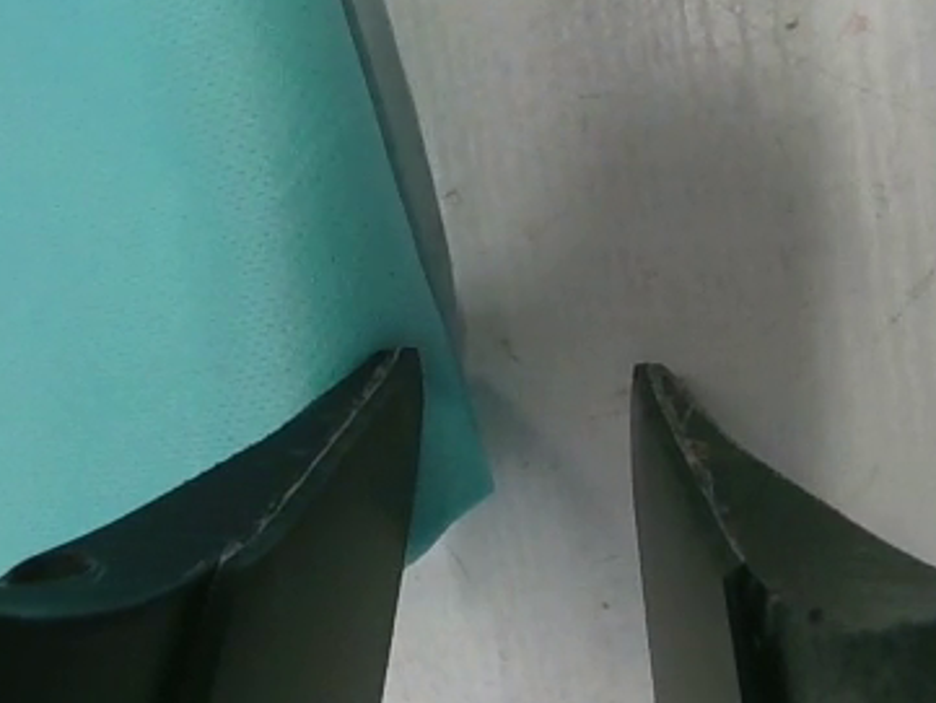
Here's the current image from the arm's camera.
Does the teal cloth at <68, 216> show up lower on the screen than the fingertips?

no

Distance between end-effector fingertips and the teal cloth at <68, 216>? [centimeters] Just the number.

7.8

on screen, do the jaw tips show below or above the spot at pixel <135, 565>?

above

